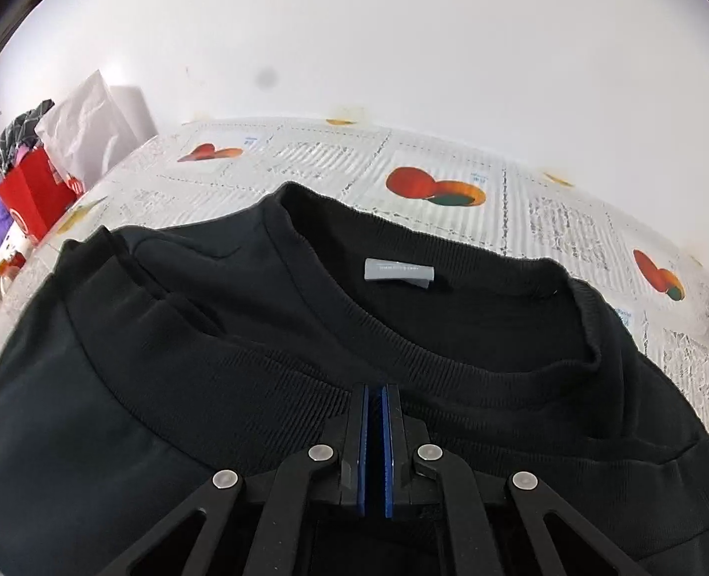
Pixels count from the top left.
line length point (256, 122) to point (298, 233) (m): 0.28
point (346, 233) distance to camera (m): 0.17
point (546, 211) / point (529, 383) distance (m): 0.18
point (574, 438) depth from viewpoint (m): 0.10
